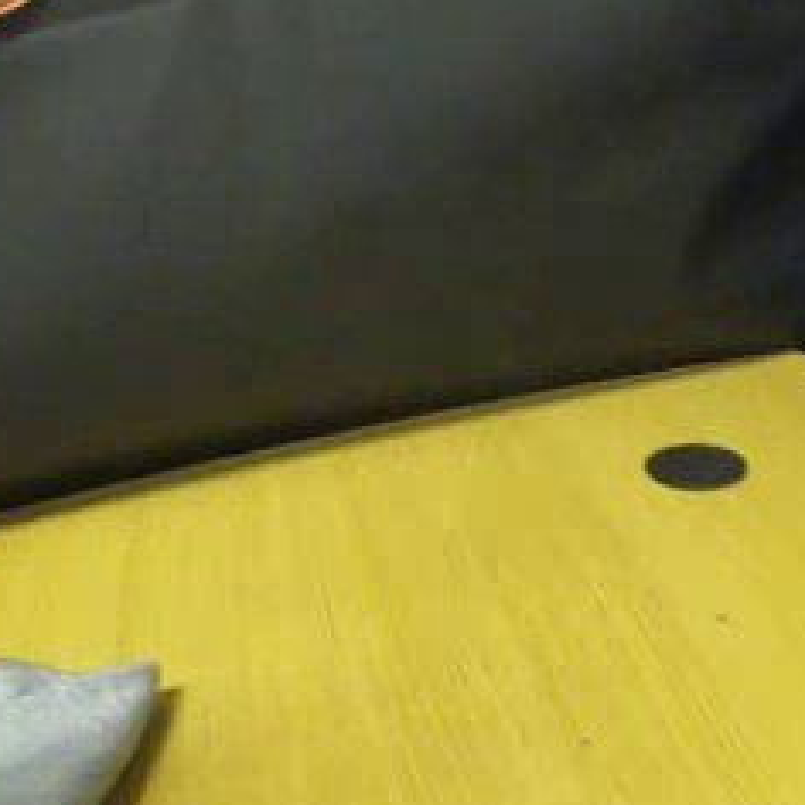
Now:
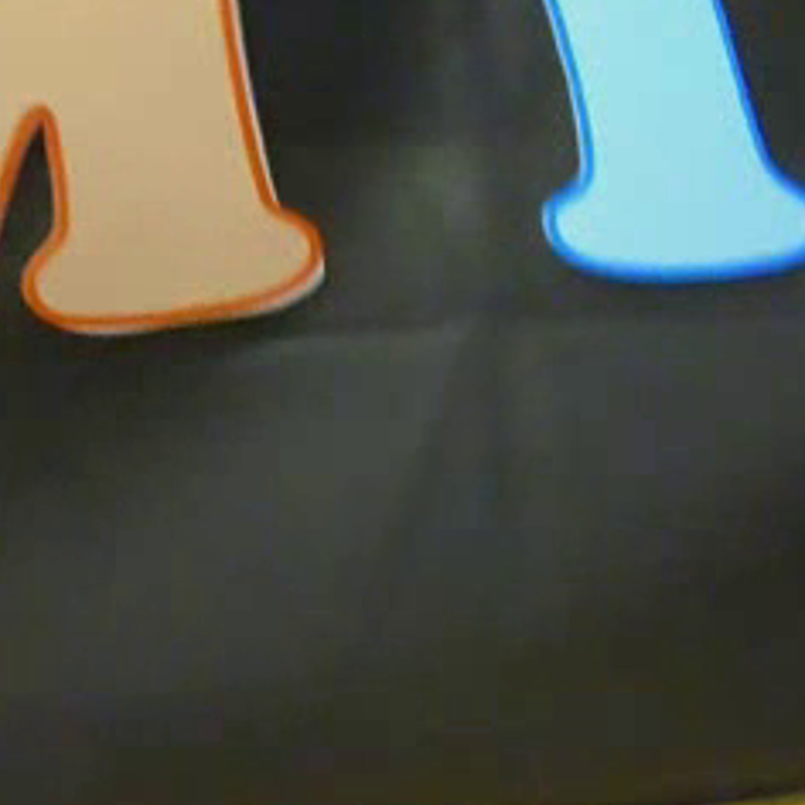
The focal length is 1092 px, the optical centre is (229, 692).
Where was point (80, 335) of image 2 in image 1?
out of view
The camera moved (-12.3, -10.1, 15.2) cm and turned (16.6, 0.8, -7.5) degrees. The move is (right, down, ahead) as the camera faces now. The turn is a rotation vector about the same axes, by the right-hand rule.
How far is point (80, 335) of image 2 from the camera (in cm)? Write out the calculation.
Same point in image 1: out of view, so can't triangulate
Depth by eye ≈ 43.6 cm
